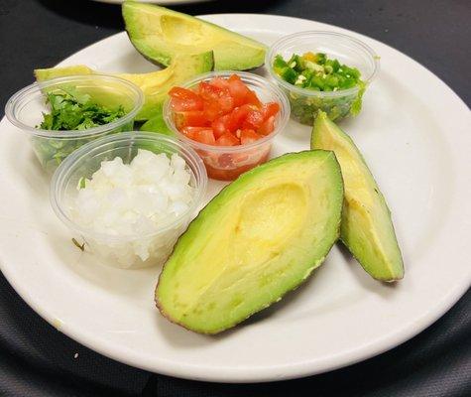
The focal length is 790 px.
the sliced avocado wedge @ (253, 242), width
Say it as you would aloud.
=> five centimetres
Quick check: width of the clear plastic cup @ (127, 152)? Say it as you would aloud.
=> seven centimetres
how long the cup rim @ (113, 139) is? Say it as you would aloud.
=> seven centimetres
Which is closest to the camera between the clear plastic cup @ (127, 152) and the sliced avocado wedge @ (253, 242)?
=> the sliced avocado wedge
